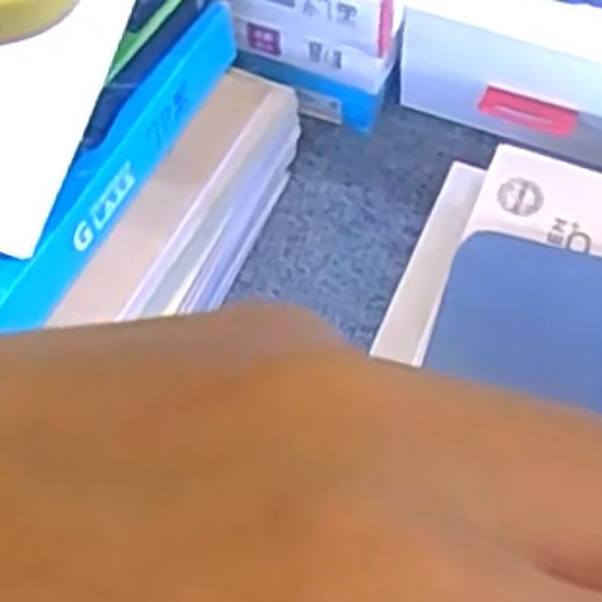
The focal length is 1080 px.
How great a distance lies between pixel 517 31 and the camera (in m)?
0.490

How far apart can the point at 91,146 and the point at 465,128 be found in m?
0.190

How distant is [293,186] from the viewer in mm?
529

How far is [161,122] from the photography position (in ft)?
1.510

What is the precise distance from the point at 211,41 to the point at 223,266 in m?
0.098

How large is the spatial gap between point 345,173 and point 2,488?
18.20 inches

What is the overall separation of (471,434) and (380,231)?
0.429m

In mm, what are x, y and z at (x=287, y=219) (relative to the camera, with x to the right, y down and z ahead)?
(-6, -39, 519)

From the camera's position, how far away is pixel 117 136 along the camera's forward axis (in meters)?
0.440

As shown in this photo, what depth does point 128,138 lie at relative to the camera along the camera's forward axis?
1.460 feet

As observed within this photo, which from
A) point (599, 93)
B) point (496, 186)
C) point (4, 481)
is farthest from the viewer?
point (599, 93)

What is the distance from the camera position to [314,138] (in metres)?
0.543

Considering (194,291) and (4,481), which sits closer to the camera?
(4,481)

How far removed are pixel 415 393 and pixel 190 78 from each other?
0.399 m

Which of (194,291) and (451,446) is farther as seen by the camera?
(194,291)

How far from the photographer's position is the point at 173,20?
0.453 m

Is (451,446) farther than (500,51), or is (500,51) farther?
(500,51)

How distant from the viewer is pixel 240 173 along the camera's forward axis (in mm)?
477

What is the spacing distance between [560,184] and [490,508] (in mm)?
357

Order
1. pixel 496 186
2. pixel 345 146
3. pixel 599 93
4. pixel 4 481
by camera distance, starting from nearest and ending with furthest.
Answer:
pixel 4 481, pixel 496 186, pixel 599 93, pixel 345 146

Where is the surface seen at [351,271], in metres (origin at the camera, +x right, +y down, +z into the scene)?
(0.024, -0.014, 0.503)

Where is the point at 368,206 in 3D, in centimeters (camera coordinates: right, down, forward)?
(3.3, -4.6, 52.4)

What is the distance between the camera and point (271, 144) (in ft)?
1.625
